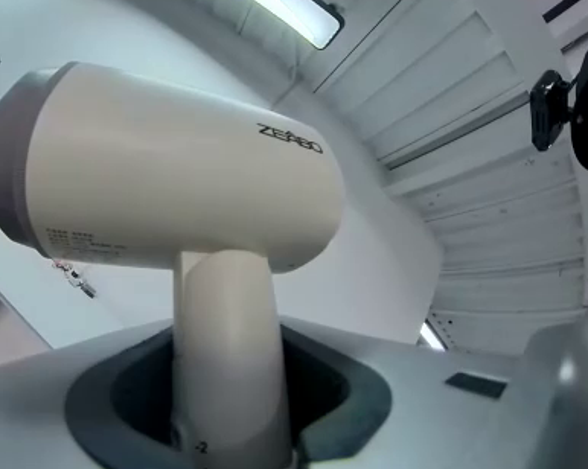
**Is the hair dryer located at (174,177) less than 10 cm from the camera? Yes or no?**
yes

**What is the direct line distance between the surface at (259,72) and the hair dryer located at (174,177)? (in cm) No need to be exact.**
about 160 cm

**What's the camera's distance to the surface at (288,247)? (in cm) No need to be exact.**
about 10 cm

**From the surface at (47,262), how far is the surface at (110,40)? (in cm) No need to be exact.**
about 134 cm

**The surface at (419,81) or the surface at (47,262): which one is farther away from the camera?**
the surface at (419,81)

**Under 9 cm from the camera, the surface at (118,180)? Yes or no?**
yes

**Depth reading at the surface at (110,40)? (in cm) No need to be exact.**
about 78 cm

